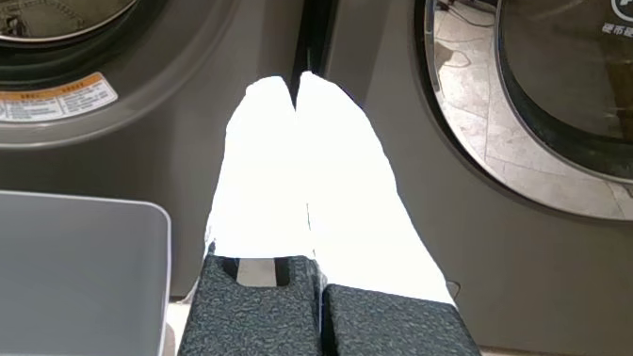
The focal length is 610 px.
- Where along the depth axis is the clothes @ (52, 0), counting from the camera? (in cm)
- Estimated at 74.8 cm.
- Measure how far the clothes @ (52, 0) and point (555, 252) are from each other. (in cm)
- Looks like 72.7 cm.
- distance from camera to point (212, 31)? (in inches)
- Depth: 25.8 in.
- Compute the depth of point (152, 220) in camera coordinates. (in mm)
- Somewhere near 668 mm.
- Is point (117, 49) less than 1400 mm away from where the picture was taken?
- yes
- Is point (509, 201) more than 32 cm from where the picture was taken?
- yes
